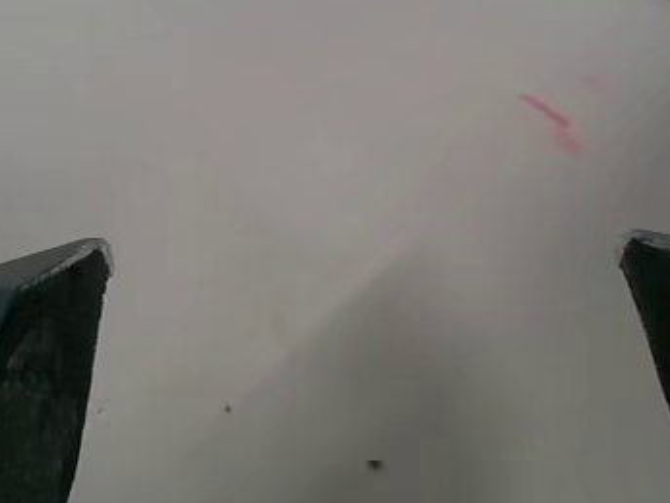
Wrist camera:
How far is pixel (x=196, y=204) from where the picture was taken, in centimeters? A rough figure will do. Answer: About 15 centimeters from the camera.
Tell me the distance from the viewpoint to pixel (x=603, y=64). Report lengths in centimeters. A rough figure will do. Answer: 21 centimeters from the camera.
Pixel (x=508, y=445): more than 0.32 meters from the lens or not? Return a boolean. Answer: False
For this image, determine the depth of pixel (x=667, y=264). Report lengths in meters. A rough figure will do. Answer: Its depth is about 0.09 meters.
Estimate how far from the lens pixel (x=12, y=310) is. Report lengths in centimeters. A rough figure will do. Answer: About 7 centimeters from the camera.
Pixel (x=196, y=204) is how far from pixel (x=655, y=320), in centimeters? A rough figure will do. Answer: Around 9 centimeters, point to point.
